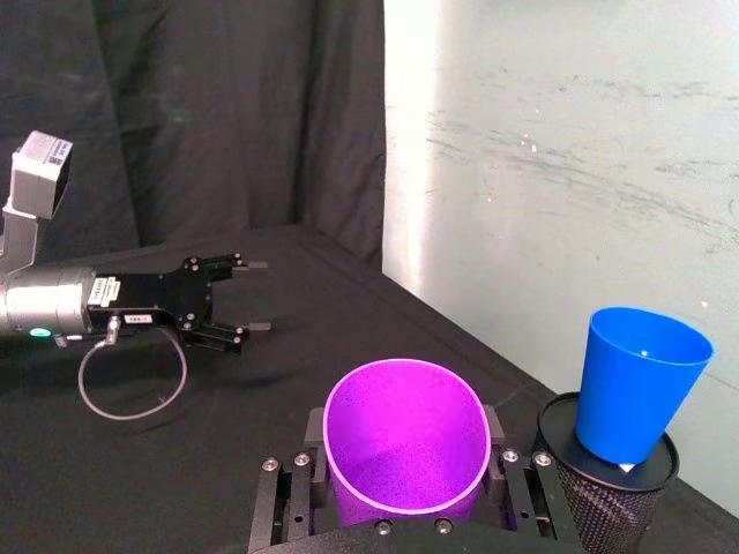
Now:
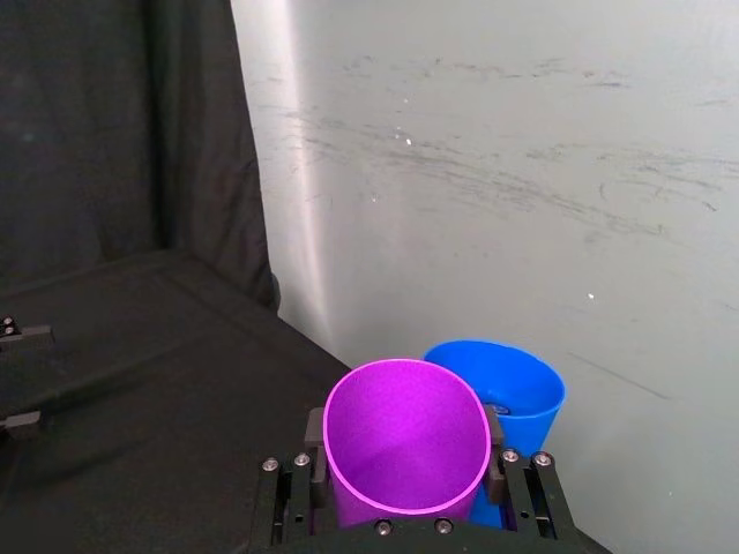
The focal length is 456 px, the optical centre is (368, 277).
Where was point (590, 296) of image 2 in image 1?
[703, 304]
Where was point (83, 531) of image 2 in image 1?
[281, 422]
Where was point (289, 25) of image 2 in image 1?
[427, 35]
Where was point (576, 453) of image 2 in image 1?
hidden
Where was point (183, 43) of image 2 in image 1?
[337, 46]
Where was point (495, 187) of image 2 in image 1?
[618, 196]
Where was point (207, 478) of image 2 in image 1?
hidden
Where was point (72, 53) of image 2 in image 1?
[256, 51]
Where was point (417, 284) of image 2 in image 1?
[521, 281]
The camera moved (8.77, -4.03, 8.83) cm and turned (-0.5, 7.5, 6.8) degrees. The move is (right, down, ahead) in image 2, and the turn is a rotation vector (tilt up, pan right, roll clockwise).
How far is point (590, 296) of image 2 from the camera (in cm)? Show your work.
Same point in image 1: (703, 304)
Lens distortion: small
Corrected for the turn = (703, 304) rotated by (0.5, -7.5, -6.8) degrees = (619, 265)
Disparity in y = 265 − 296 = -31 px
Pixels from centre = 265 − 277 = -12 px
Depth = (focal length × move down − pixels from centre × move ahead) / disparity = (456 × (-4.03) − (-12) × 8.83) / (-31) = (-1837.68 − (-105.96)) / (-31) = -1731.72 / (-31) = 55.9 cm
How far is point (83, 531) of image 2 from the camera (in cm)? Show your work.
Same point in image 1: (281, 422)
Lens distortion: small
Corrected for the turn = (281, 422) rotated by (0.5, -7.5, -6.8) degrees = (236, 435)
Disparity in x = 236 − 83 = 153 px
Pixels from centre = 236 − 368 = -132 px
Depth = (focal length × move right − pixels from centre × move ahead) / disparity = (456 × 8.77 − (-132) × 8.83) / 153 = (3999.12 − (-1165.56)) / 153 = 5164.68 / 153 = 33.8 cm
